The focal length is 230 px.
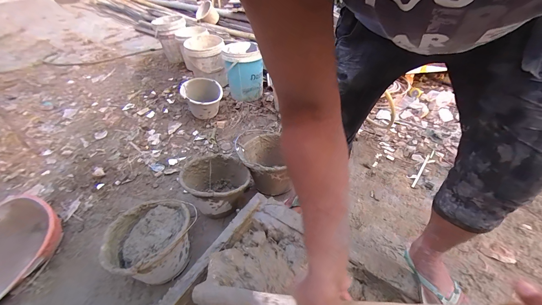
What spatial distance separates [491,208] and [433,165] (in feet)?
2.72

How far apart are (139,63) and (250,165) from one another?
7.080 feet

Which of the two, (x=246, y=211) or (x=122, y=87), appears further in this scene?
(x=122, y=87)

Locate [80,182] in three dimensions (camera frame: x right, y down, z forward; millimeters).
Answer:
(-1083, 170, 1302)

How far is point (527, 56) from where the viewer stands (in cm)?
38.0

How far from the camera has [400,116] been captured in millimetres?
1514

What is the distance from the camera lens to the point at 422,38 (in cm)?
30.6

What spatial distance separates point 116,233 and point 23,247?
2.311 ft

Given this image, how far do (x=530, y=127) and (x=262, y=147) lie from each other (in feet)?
3.08

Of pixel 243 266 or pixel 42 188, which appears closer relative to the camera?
pixel 243 266

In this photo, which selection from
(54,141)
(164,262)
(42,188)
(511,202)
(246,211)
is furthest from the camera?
(54,141)

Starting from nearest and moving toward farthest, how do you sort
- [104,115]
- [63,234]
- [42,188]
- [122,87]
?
[63,234], [42,188], [104,115], [122,87]

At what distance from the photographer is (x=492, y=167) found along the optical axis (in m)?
0.45

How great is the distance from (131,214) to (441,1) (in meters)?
1.06

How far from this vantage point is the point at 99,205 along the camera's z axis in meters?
1.18

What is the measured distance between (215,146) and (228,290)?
0.99 meters

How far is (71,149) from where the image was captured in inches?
58.83

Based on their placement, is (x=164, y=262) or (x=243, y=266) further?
(x=164, y=262)

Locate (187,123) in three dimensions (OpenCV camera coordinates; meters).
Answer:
(-0.604, -0.208, 1.662)

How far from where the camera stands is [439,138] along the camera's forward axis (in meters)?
1.33

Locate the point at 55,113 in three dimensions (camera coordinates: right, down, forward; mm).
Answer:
(-1701, -311, 1813)

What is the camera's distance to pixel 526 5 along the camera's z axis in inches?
8.29

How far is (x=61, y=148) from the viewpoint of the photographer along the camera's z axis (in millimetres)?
1506
